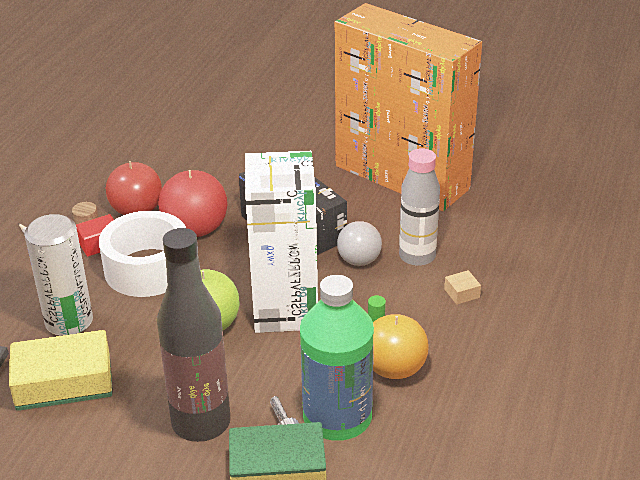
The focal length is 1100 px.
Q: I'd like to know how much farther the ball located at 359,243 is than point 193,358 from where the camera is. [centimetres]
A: 24.9cm.
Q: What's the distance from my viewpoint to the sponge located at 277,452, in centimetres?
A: 103.0cm.
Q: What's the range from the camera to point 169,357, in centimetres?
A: 102.6cm.
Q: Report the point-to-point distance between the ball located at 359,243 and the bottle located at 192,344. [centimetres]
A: 31.9cm.
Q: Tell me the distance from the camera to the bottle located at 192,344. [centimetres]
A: 100.8cm.
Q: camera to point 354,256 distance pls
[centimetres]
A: 127.3cm.
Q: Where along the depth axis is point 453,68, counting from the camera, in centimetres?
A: 126.1cm.
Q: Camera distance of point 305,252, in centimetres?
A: 114.7cm.
